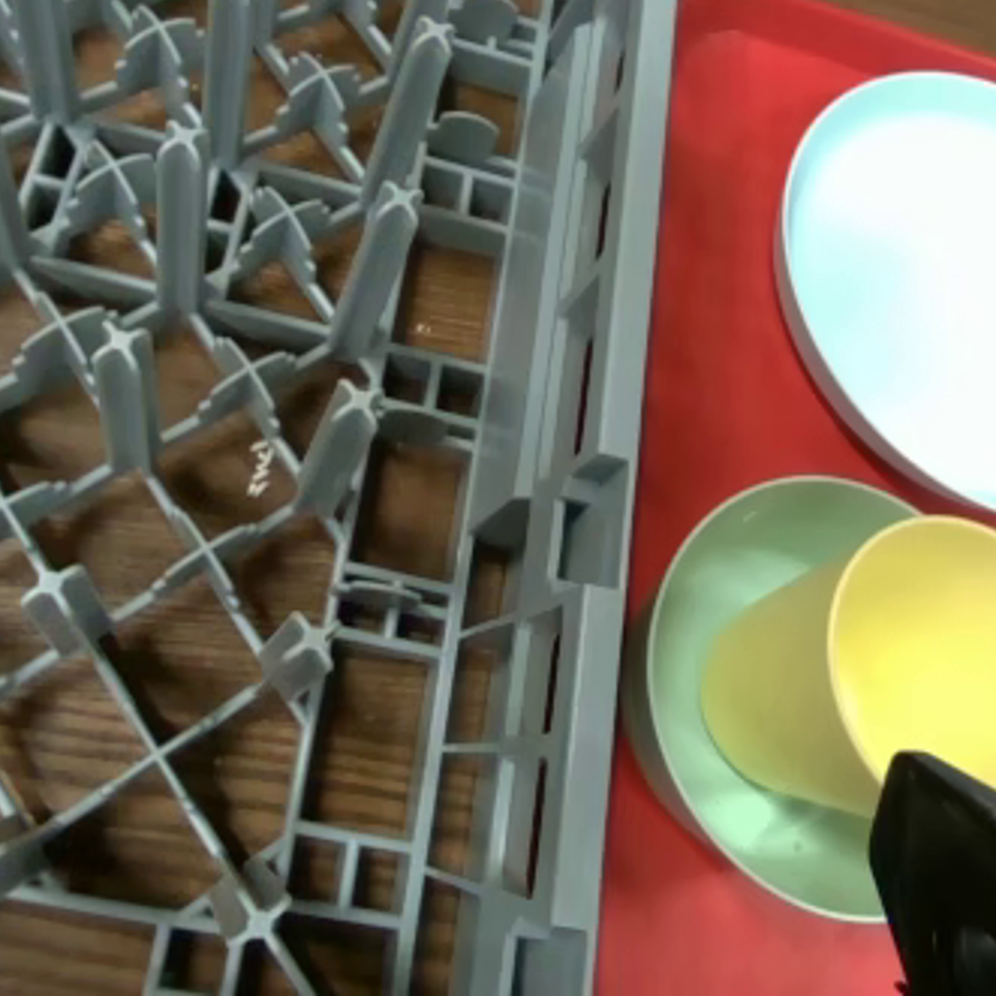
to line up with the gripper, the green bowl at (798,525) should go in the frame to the left.
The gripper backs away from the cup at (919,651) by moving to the left.
